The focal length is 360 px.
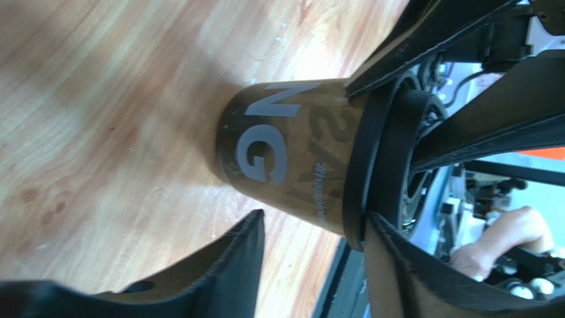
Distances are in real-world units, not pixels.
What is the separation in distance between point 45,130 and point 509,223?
3.923ft

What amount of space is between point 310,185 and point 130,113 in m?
0.08

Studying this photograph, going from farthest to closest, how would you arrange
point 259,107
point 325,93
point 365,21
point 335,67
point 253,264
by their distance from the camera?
point 365,21
point 335,67
point 259,107
point 325,93
point 253,264

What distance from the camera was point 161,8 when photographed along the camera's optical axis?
0.535 feet

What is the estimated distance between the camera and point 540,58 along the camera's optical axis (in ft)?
0.45

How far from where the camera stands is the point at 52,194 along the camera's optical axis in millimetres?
139

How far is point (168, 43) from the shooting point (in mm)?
169

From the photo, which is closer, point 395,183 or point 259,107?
point 395,183

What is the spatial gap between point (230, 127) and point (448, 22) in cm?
11.6

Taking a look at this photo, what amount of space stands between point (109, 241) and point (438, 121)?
156mm

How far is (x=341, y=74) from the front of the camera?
0.31 metres

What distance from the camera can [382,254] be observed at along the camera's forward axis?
0.333 ft

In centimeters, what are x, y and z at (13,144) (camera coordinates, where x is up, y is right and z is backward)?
(0.5, -8.9, -12.7)

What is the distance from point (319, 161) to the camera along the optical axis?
0.479 feet

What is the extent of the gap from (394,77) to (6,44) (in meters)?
0.13

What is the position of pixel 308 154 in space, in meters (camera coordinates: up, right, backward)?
(0.002, 0.011, -0.150)

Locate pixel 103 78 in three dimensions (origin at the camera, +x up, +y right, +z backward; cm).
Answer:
(3.1, -6.9, -14.8)

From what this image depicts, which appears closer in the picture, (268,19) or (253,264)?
(253,264)

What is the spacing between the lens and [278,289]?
0.930ft

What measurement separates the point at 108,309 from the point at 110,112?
0.410ft

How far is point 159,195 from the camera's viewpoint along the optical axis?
177mm

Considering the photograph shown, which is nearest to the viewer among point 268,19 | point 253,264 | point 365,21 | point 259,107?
point 253,264
